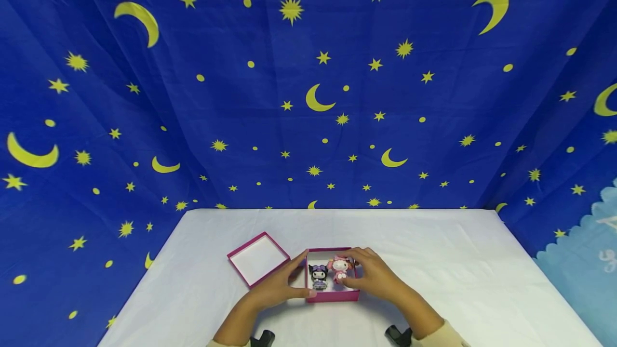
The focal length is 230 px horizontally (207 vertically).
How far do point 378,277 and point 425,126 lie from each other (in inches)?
15.89

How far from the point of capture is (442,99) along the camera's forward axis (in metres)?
0.518

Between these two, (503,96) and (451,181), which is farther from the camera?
(451,181)

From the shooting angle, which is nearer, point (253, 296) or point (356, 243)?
point (253, 296)

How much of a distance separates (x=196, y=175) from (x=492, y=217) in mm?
919

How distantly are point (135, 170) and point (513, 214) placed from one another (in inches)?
41.80

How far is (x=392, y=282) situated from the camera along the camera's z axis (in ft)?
1.458

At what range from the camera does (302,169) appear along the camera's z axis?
2.184ft

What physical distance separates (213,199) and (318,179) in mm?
349

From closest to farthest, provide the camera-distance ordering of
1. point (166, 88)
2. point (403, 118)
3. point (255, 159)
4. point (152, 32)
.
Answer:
point (152, 32)
point (166, 88)
point (403, 118)
point (255, 159)

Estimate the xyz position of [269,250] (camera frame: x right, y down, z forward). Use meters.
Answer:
(-0.112, 0.232, 0.618)

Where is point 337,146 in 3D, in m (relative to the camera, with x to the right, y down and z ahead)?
(0.074, -0.081, 0.617)

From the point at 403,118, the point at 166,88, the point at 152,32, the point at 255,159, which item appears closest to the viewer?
the point at 152,32

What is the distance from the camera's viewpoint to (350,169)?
2.178 ft

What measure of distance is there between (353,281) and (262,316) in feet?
0.719

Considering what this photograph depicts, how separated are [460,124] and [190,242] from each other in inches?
31.62

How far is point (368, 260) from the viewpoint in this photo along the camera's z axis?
482 millimetres

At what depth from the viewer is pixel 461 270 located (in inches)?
22.37

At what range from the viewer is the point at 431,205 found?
735 mm

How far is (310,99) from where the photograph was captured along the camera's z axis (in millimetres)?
524

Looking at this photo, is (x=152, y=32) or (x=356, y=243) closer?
(x=152, y=32)

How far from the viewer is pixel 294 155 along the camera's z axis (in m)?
0.633

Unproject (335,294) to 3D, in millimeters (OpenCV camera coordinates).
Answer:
(56, 304, 514)
